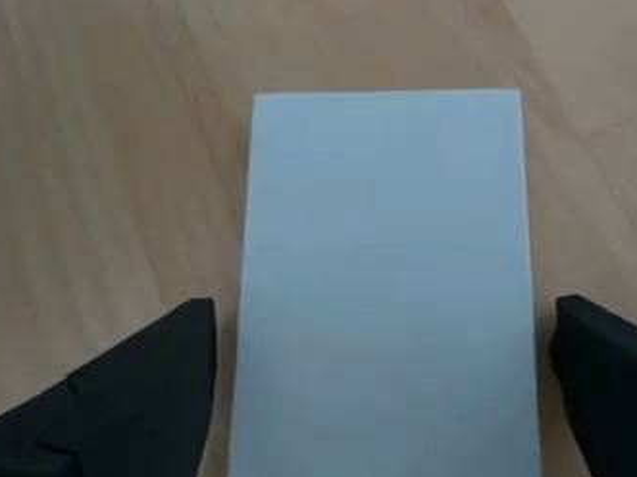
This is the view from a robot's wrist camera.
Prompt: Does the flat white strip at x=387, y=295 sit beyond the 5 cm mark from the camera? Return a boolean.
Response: true

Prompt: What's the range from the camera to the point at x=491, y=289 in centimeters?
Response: 10.1 cm

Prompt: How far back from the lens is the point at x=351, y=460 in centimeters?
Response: 9.8 cm

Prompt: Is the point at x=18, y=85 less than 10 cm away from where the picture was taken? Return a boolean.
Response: false

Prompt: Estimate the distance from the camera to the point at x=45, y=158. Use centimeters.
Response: 11.8 cm

